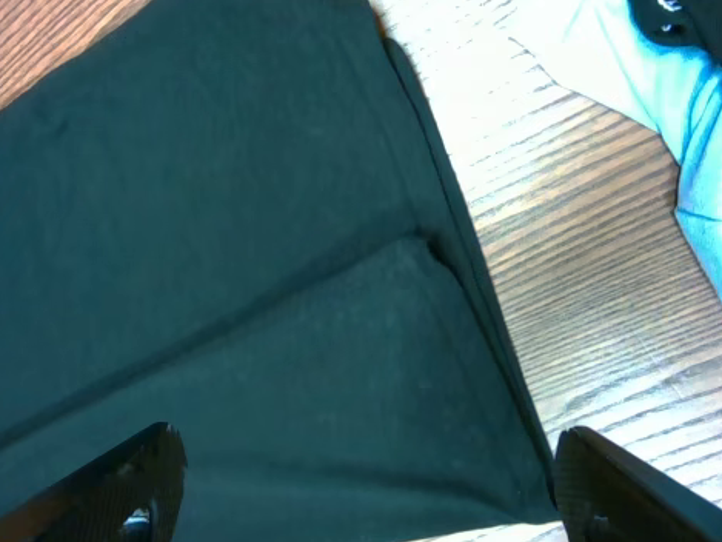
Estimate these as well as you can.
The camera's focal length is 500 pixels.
<question>Point (110,428) is how far from the camera?</question>
<answer>13.0 in</answer>
<question>Measure the straight-line distance from point (693,31) to point (658,364).</question>
<answer>5.6 in</answer>
<question>Which of point (533,140) and point (174,251) is at the front, depth-wise?</question>
<answer>Point (533,140)</answer>
